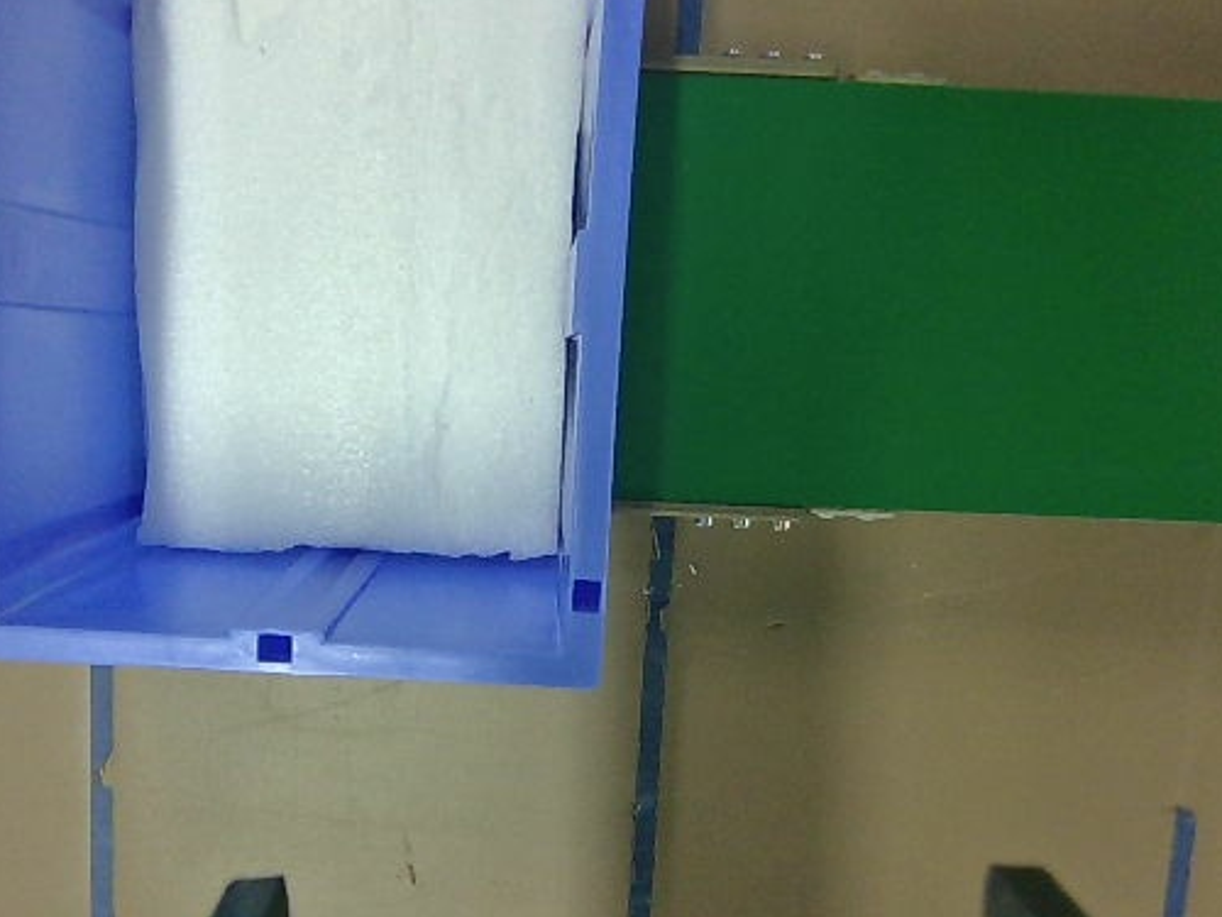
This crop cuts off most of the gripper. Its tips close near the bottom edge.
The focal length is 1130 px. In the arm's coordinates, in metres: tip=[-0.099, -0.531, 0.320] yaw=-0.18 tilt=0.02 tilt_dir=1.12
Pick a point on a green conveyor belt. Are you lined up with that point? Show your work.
Green conveyor belt: pixel (915, 299)
Where the gripper would land: (581, 625)
Gap right in the image: about 0.122 m
Gap up in the image: about 0.101 m
Image right, in the arm's axes = (cos(yaw), sin(yaw)) = (cos(-0.18), sin(-0.18)) = (0.984, -0.179)
Image up, in the arm's axes = (-sin(yaw), cos(yaw)) = (0.179, 0.984)
Move = gap right * image right + gap up * image up = 0.122 * (0.984, -0.179) + 0.101 * (0.179, 0.984) = (0.138, 0.078) m
New position = tip + move = (-0.099, -0.531) + (0.138, 0.078) = (0.039, -0.453) m
Distance to move = sqrt(0.138^2 + 0.078^2) = 0.159 m
Lined up (within 0.02 m)? 0.159 >= 0.02, so no
